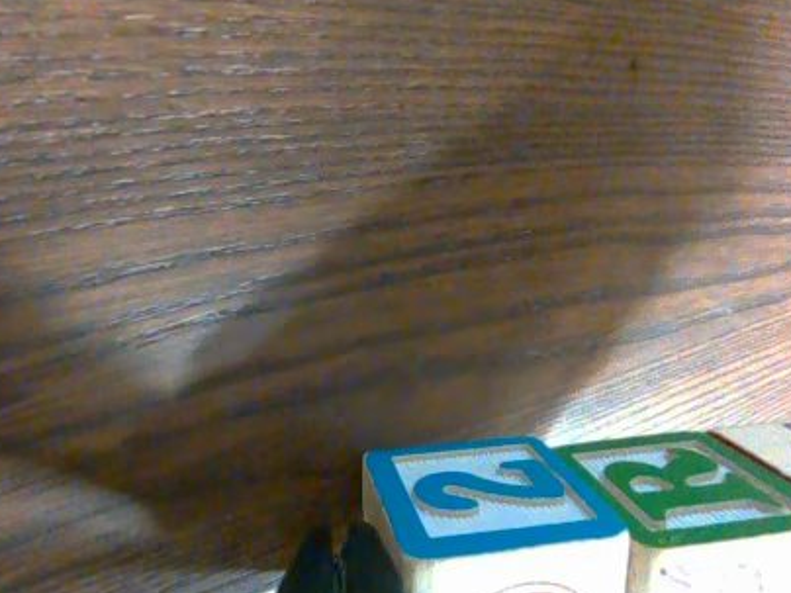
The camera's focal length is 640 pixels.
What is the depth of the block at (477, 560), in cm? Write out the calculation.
True span ≈ 2.8 cm
Opposite edges: (394, 560), (625, 560)
Span in the image = 625 - 394 = 231 px
Depth = focal length * true span / span in the image = 640 * 2.8 / 231 = 7.8 cm
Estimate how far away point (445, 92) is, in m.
0.098
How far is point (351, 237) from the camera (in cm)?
9.3
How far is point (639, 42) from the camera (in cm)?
12.2
